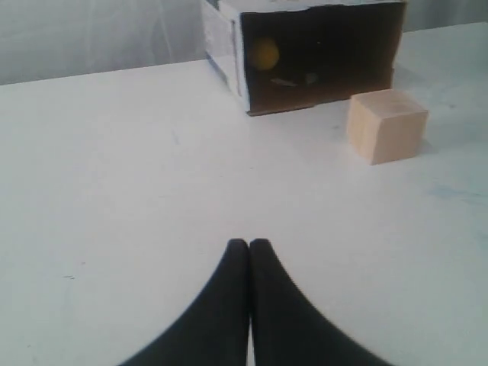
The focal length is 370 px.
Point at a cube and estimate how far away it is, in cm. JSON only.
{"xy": [386, 124], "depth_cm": 39.7}
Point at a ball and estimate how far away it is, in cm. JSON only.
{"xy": [265, 54], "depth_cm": 49.2}
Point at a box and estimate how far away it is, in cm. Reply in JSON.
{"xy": [320, 54], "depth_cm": 52.7}
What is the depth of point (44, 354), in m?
0.253
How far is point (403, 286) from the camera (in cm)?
29.3
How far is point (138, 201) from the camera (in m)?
0.377
